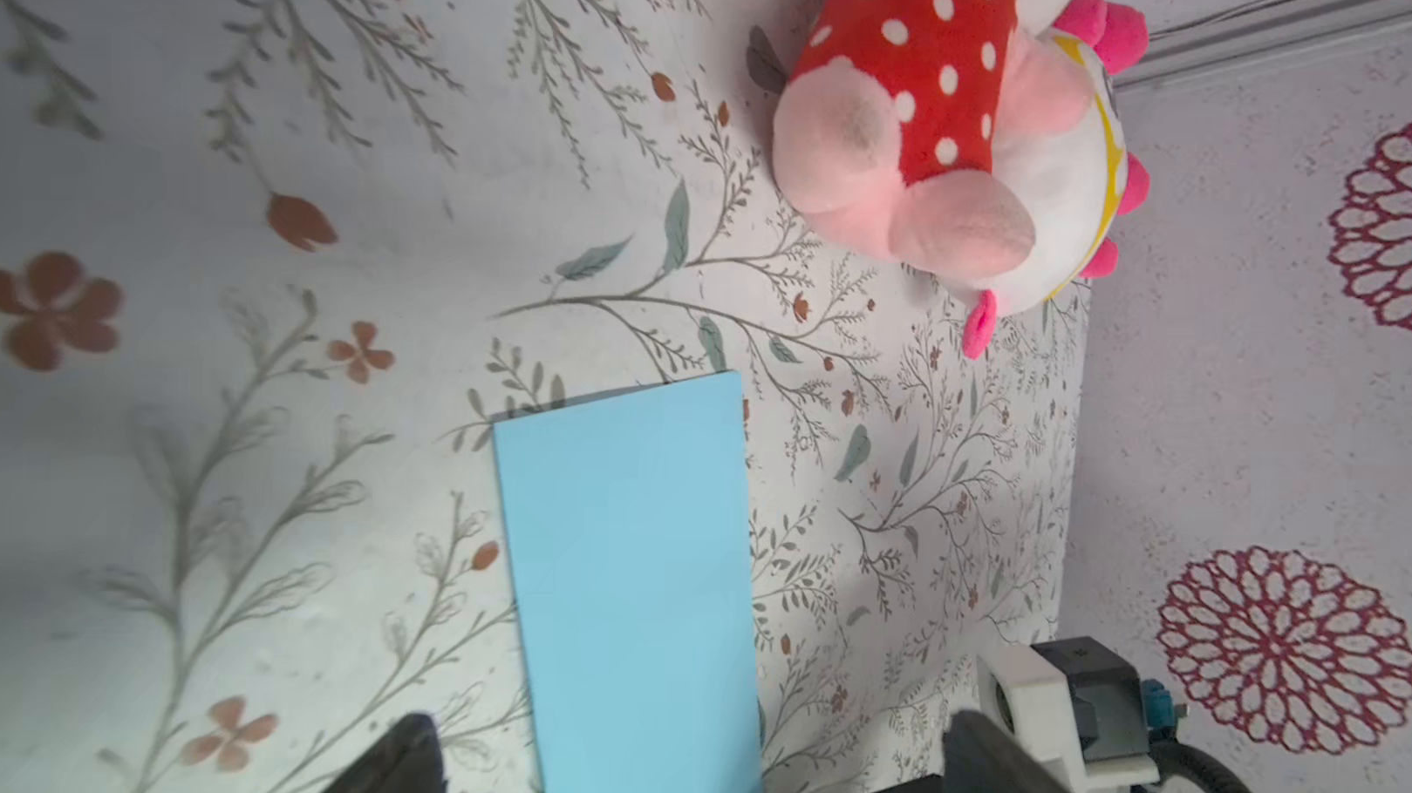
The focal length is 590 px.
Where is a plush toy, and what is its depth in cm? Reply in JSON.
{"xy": [1076, 179], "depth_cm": 24.0}
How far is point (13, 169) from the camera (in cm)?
9.1
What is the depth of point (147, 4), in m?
0.101
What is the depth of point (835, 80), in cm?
17.1
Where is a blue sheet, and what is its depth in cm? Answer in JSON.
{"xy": [623, 476], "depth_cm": 18.2}
